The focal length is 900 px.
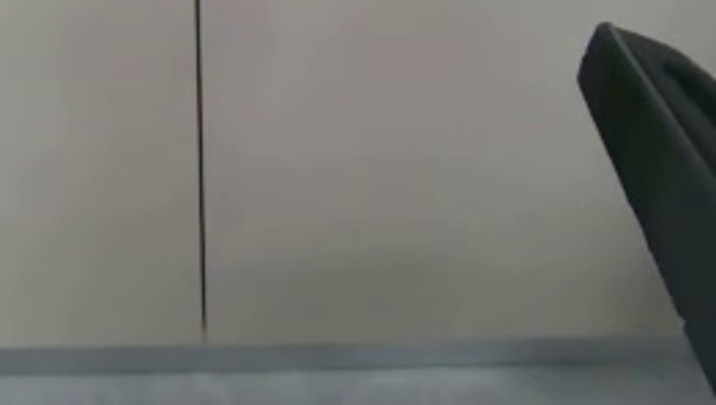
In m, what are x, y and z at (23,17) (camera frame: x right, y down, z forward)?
(-0.180, -0.099, 0.457)

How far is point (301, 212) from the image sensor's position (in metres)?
0.594

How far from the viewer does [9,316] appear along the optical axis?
634 millimetres

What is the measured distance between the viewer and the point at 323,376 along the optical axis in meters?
0.816

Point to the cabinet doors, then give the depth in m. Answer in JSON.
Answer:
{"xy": [414, 9], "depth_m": 0.499}

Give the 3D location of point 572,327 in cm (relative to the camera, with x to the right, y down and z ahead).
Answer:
(15.6, 9.0, 72.7)

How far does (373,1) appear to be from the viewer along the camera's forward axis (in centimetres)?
49.0

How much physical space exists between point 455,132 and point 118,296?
0.259 m

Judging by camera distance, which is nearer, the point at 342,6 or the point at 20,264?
the point at 342,6

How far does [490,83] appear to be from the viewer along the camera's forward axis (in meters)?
0.545

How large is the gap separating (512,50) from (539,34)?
0.68 inches

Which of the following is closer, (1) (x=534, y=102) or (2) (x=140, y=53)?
(2) (x=140, y=53)

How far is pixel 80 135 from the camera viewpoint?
0.520m

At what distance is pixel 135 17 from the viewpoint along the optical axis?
0.470 m

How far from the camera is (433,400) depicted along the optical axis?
0.815 m

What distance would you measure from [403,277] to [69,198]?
241 millimetres

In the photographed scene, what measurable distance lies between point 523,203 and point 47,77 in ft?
1.047
